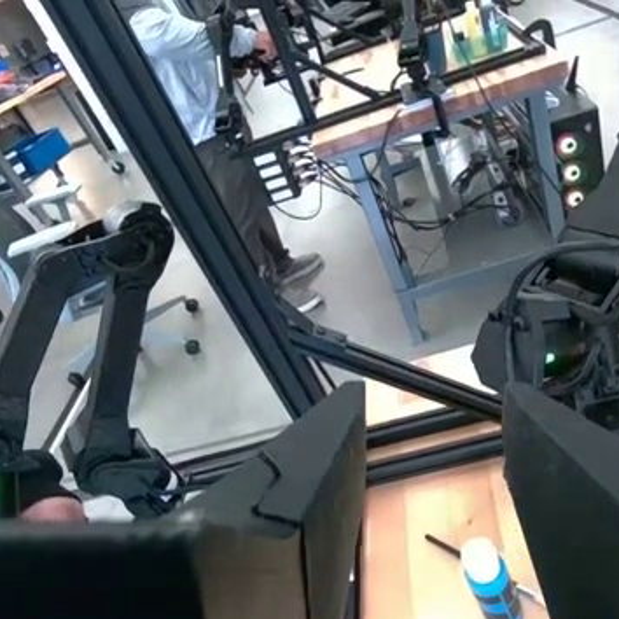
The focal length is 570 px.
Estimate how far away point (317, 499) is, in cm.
6.4
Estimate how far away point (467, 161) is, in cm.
266.3
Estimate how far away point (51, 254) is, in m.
0.523
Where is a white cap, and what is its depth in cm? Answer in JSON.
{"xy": [481, 565], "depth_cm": 43.7}
